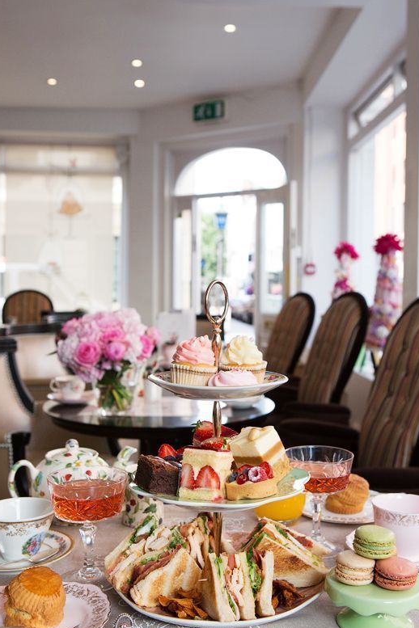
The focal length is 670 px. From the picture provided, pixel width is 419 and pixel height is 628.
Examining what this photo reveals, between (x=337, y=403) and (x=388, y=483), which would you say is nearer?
(x=388, y=483)

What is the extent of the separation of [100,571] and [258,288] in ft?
20.7

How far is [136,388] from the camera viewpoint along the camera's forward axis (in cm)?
244

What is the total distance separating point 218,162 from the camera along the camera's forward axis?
7.77 meters

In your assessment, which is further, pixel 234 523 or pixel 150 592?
pixel 234 523

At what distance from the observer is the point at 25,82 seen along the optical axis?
22.2ft

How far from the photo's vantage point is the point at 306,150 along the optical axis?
6429mm

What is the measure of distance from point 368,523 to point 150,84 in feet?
20.5

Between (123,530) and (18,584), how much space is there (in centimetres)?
38

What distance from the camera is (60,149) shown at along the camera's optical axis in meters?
8.48

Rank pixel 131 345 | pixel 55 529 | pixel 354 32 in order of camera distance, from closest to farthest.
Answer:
1. pixel 55 529
2. pixel 131 345
3. pixel 354 32

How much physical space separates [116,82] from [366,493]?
6.18m

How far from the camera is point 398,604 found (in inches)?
32.9

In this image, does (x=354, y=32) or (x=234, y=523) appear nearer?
(x=234, y=523)

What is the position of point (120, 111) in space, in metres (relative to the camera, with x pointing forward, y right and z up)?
(7.87, -1.06, 2.40)

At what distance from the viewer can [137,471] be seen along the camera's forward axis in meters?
0.92

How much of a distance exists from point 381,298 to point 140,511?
2.65 metres

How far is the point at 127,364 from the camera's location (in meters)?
2.32

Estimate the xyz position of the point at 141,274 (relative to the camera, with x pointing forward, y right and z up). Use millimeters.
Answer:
(8102, -830, 482)

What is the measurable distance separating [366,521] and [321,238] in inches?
209

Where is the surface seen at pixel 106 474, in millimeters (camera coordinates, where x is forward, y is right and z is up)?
(1131, -175, -271)

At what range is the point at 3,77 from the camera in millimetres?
6577

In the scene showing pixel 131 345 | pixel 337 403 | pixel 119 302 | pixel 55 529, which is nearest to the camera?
pixel 55 529
